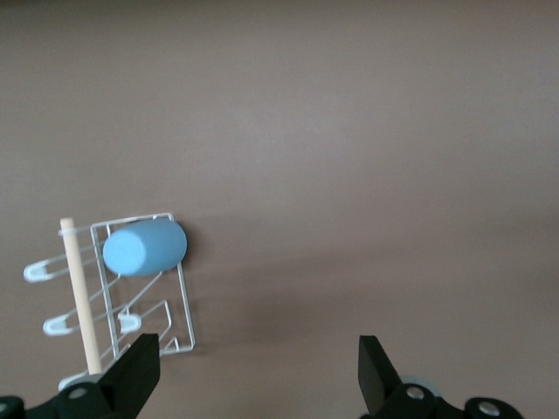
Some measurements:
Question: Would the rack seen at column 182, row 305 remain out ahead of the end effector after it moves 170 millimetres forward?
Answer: Yes

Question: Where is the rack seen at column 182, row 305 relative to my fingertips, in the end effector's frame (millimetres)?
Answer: 154 left, then 125 down, then 384 forward

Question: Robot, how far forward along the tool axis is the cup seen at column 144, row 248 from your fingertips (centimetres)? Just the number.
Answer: 23.4

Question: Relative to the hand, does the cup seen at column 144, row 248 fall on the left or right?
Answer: left

